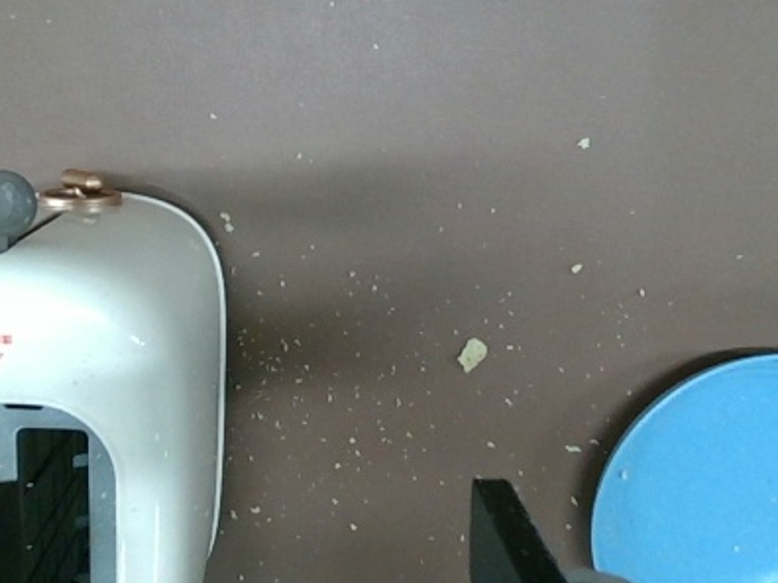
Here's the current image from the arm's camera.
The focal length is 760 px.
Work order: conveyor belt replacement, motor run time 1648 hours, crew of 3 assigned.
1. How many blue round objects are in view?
One
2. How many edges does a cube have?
12 edges
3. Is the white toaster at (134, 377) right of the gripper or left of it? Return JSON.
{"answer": "left"}
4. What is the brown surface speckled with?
Small pale crumbs
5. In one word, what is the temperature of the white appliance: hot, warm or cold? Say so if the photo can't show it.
Can't tell
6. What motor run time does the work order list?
1648 hours
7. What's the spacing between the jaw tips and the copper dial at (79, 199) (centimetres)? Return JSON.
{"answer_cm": 22.2}
